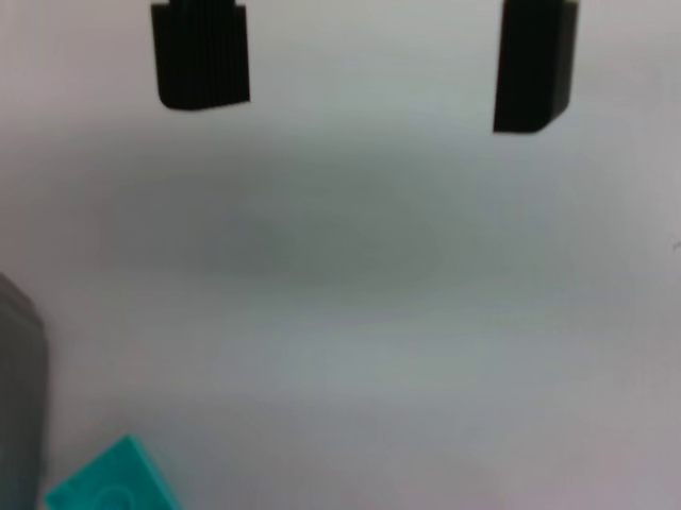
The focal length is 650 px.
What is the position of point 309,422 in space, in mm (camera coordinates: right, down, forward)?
(-8, 53, 212)

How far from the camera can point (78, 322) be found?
0.231 meters

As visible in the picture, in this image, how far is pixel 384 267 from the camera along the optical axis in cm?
23.2

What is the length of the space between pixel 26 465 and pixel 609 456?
0.579ft

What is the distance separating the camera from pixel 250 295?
231mm

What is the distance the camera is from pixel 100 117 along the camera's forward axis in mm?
266

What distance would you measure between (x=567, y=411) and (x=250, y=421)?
0.102 metres

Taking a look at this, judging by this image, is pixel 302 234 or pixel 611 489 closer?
pixel 611 489

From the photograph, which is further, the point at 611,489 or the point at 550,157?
the point at 550,157

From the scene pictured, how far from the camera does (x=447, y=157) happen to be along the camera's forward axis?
9.78 inches

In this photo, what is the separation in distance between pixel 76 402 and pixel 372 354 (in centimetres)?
10.1

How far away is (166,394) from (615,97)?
20.1 cm

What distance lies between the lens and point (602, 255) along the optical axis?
0.229 meters

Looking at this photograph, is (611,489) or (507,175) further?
(507,175)

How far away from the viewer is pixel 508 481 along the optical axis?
201 millimetres

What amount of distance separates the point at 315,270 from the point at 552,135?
0.344ft

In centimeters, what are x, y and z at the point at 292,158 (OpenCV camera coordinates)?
(-1.6, -3.9, 25.3)

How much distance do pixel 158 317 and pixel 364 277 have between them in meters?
0.074

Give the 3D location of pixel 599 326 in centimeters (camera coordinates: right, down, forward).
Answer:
(8.9, 2.3, 21.9)

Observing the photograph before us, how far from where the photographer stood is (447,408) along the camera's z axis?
211 millimetres

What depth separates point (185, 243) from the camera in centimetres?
24.1
